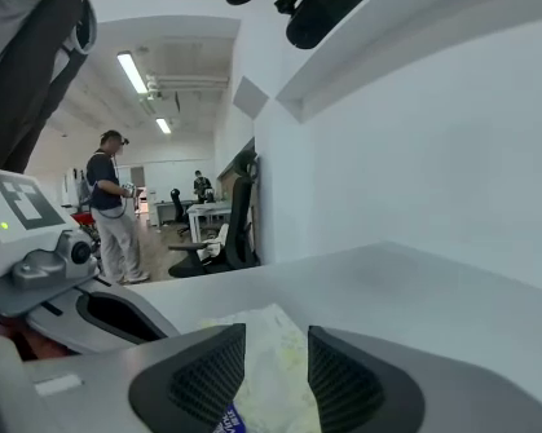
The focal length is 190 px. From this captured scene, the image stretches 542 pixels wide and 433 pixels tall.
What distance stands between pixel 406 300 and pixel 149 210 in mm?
5930

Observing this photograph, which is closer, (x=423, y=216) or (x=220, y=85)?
(x=423, y=216)

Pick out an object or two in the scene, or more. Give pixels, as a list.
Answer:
- pack [273, 384]
- person [111, 215]

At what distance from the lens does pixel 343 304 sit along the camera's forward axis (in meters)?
0.302

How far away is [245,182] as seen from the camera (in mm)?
1263

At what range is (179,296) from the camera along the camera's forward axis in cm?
35.4

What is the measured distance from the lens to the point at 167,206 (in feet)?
16.857

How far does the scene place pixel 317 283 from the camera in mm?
384

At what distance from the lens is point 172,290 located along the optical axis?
1.250ft

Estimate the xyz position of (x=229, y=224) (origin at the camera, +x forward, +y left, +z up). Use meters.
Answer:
(1.273, 0.273, -0.050)

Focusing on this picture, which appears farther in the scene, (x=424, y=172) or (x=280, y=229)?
(x=280, y=229)

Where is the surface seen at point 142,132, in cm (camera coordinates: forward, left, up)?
(488.7, 366.4, 244.0)

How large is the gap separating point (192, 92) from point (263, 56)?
3.694m

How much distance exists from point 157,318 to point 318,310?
24.3cm

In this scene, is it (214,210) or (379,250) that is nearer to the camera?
(379,250)

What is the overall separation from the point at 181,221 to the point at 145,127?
3.025 metres

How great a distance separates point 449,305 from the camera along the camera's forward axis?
0.776ft

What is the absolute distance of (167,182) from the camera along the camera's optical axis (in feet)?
16.817
